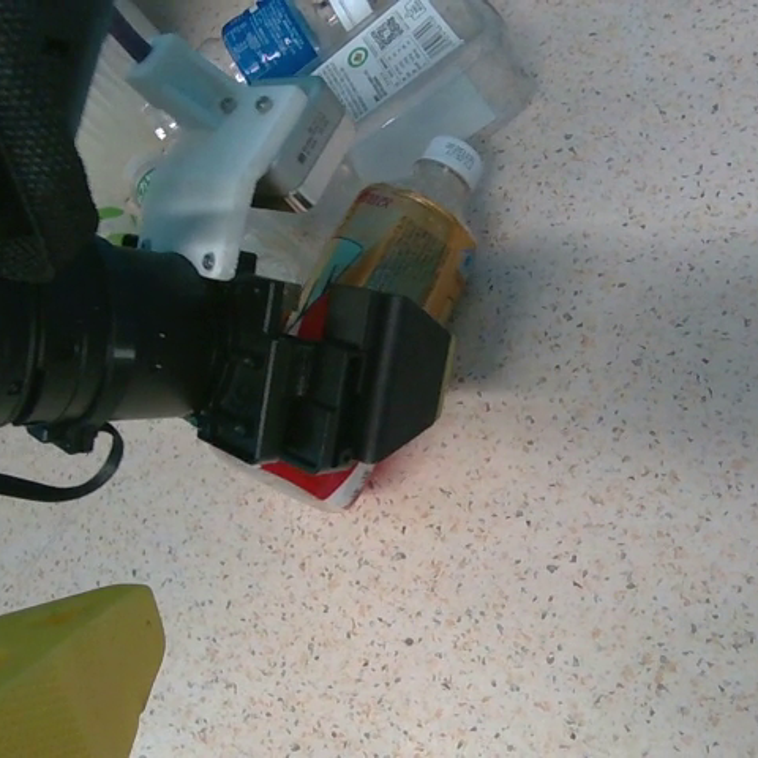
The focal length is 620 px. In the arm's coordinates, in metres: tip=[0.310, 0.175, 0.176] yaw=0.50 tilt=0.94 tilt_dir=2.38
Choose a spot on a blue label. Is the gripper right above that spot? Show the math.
Blue label: at (272, 32)
Spot straight below the gripper: (633, 639)
Error right in the image ~ -0.160 m
Error up in the image ~ 0.337 m
Image right, in the arm's axes = (cos(yaw), sin(yaw)) = (cos(0.50), sin(0.50)) = (0.878, 0.479)
Image up, in the arm's axes = (-sin(yaw), cos(yaw)) = (-0.479, 0.878)
Move = error right * image right + error up * image up = -0.160 * (0.878, 0.479) + 0.337 * (-0.479, 0.878) = (-0.302, 0.219) m
Goal = tip + move = (0.310, 0.175) + (-0.302, 0.219) = (0.008, 0.394) m
Distance to move = sqrt((-0.302)**2 + 0.219**2) = 0.373 m
Lined up (within 0.02 m)? 0.373 >= 0.02, so no
